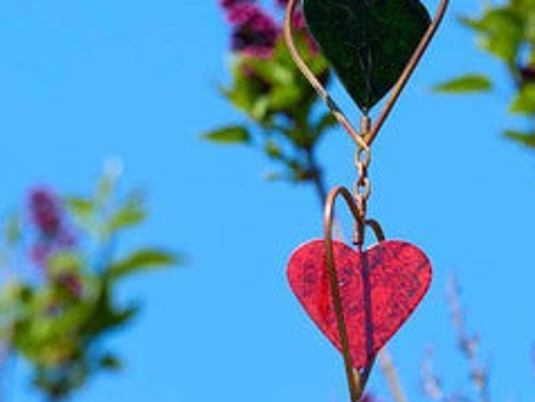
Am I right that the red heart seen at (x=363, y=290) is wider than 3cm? yes
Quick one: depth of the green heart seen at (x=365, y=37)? 166cm
